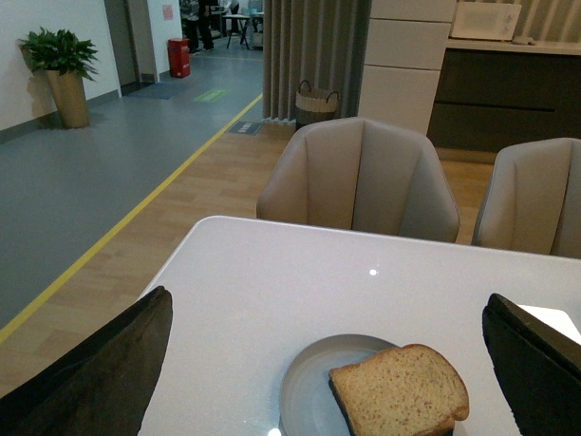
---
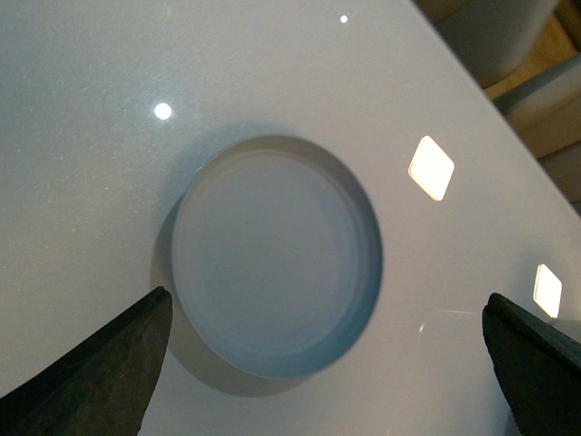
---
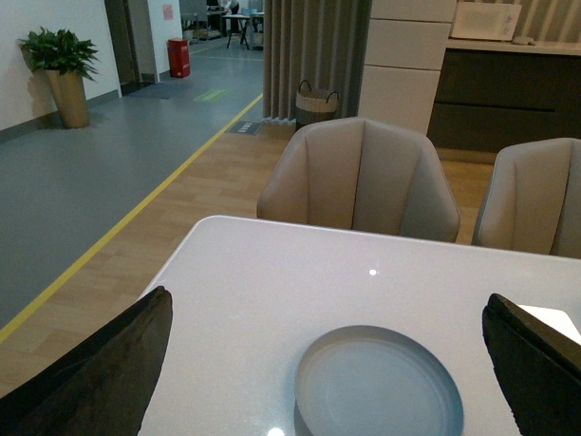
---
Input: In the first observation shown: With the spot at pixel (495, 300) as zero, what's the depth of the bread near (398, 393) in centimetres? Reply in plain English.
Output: Looks like 34.2 cm.
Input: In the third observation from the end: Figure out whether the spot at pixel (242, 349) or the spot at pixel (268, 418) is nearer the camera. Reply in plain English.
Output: I'd say the spot at pixel (268, 418).
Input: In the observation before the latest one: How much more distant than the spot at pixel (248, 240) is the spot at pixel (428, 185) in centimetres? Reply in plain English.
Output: Estimated 14.2 cm.
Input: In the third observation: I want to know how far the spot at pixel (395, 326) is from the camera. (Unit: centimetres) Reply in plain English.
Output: Depth: 57.7 cm.
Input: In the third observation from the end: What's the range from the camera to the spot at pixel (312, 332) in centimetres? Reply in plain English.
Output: Roughly 56.6 cm from the viewpoint.
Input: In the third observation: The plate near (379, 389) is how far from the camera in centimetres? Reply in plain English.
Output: About 47.4 cm from the camera.
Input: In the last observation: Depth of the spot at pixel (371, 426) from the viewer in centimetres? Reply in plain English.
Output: 43.2 cm.
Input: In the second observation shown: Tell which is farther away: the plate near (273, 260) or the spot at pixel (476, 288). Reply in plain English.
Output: The farther one is the spot at pixel (476, 288).
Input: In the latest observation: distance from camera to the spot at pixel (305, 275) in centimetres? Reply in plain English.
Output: Around 69.6 cm.
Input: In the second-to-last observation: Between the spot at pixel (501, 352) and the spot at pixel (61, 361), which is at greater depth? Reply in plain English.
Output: The spot at pixel (501, 352), it's more distant.
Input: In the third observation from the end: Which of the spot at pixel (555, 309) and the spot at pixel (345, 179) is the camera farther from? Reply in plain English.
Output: It would be the spot at pixel (345, 179).
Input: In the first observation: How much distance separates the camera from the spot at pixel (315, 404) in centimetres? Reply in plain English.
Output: 45.7 cm from the camera.
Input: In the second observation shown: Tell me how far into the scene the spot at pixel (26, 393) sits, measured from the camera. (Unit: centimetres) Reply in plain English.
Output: 6.3 cm.
